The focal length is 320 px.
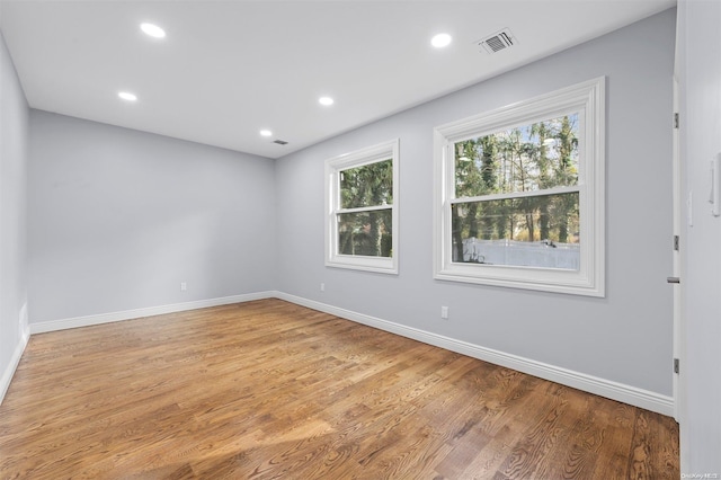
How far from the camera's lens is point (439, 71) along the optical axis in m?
2.84

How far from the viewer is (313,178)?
5.04 m

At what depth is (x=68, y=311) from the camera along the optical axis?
155 inches

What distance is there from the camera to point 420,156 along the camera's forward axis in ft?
11.4

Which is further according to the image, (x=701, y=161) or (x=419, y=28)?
(x=419, y=28)

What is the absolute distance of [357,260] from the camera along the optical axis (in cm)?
447

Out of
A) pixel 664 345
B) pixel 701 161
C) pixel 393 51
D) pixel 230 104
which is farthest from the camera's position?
pixel 230 104

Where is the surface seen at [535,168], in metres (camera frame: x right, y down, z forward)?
(1.51, -0.62, 2.78)

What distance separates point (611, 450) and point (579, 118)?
224 centimetres

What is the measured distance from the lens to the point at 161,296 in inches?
182

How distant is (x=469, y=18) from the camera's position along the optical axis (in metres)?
2.18

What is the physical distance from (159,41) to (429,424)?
3303 mm

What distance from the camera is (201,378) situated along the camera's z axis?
2.61 m

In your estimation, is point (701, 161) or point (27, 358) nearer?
point (701, 161)

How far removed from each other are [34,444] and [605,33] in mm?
4430

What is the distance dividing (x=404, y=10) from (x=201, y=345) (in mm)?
3490

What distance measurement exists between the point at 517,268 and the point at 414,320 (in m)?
1.24

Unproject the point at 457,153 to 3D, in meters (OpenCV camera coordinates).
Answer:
(1.00, -0.88, 3.29)

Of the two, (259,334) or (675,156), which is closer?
(675,156)

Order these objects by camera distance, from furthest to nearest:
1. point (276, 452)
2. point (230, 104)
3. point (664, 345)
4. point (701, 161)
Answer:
1. point (230, 104)
2. point (664, 345)
3. point (276, 452)
4. point (701, 161)

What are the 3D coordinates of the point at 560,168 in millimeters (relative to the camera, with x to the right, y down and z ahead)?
(1633, -584, 2625)

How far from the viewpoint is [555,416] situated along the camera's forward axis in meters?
2.05

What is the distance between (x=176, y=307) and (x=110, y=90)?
2.93 meters
